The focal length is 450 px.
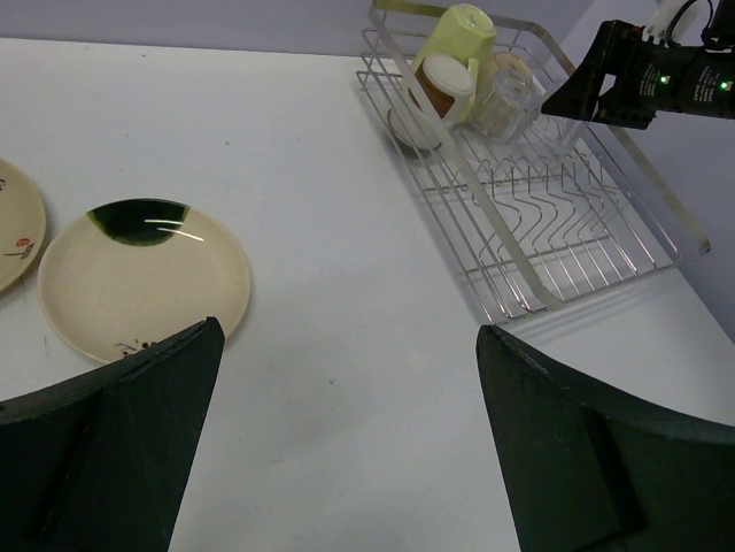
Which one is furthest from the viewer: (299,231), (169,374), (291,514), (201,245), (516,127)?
(516,127)

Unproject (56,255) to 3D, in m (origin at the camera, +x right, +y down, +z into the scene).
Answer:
(-0.239, -0.018, 0.344)

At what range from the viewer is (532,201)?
61.7 cm

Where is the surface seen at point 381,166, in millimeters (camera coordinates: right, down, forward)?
(19, -135, 539)

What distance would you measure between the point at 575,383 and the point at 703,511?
0.132 ft

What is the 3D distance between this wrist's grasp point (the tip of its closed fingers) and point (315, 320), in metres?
0.262

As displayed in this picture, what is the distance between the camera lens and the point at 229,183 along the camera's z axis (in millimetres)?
443

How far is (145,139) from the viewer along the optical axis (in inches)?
16.95

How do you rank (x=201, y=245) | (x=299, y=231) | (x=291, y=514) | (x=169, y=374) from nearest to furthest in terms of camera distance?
(x=169, y=374) → (x=291, y=514) → (x=201, y=245) → (x=299, y=231)

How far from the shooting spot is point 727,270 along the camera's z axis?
66.8cm

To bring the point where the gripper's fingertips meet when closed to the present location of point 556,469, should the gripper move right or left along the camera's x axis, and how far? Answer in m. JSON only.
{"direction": "right", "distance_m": 0.044}

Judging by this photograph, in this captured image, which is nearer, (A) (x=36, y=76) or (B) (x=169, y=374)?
(B) (x=169, y=374)

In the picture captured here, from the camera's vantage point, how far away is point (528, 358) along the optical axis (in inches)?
4.32

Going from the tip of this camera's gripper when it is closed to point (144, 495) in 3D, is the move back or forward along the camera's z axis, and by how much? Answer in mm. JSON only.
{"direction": "back", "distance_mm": 50}

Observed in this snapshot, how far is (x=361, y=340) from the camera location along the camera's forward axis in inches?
16.32

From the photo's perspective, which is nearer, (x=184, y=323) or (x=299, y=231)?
(x=184, y=323)

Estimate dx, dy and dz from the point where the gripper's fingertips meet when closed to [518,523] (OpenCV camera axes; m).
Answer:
(0.044, 0.043, -0.039)

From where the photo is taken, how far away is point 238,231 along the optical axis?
0.421m

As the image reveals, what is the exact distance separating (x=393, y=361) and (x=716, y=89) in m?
0.389

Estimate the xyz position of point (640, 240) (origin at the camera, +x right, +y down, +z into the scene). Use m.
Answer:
(0.410, -0.057, 0.666)

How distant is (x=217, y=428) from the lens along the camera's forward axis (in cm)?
33.3

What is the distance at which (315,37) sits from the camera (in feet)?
1.877

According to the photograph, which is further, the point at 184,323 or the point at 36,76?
the point at 36,76

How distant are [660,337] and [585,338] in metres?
0.141

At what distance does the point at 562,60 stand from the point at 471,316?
41.8 cm

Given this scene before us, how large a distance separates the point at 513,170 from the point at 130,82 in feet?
1.607

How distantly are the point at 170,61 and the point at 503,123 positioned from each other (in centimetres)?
38.9
